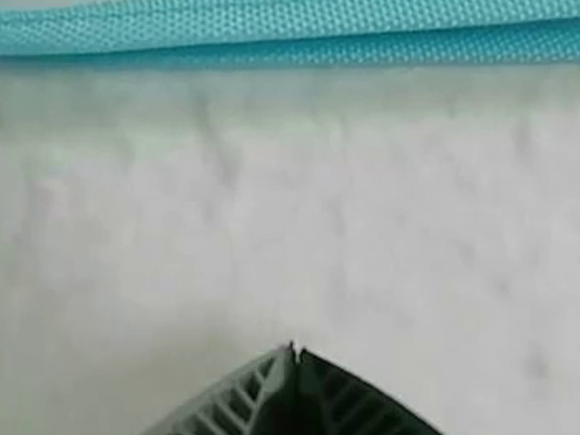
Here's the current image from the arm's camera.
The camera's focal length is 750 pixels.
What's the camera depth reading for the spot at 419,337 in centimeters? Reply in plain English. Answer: It's roughly 14.8 centimetres from the lens.
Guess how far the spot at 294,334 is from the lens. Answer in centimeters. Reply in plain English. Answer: Close to 15.4 centimetres.
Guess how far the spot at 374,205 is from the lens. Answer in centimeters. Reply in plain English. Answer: It's 15.7 centimetres away.
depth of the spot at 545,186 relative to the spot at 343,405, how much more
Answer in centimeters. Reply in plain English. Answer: I'd say 3.9 centimetres.
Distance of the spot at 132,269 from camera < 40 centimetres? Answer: Yes.
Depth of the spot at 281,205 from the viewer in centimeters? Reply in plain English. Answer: 16.1 centimetres or so.
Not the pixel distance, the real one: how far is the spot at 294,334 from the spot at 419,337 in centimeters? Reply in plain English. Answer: Somewhere around 2.5 centimetres.
